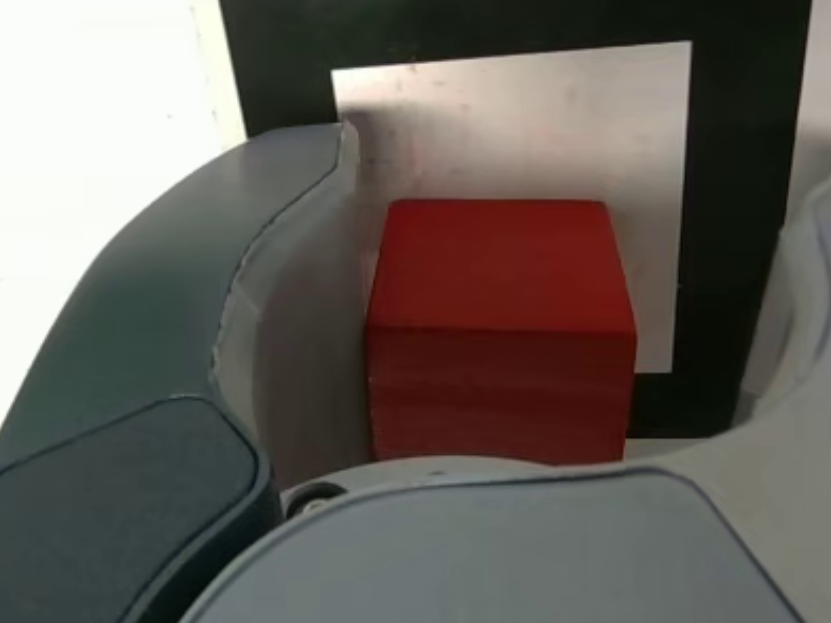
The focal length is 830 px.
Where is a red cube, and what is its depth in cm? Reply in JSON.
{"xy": [503, 329], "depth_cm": 12.1}
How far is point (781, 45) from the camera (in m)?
0.135
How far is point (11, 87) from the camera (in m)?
0.160
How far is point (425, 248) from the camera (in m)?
0.141
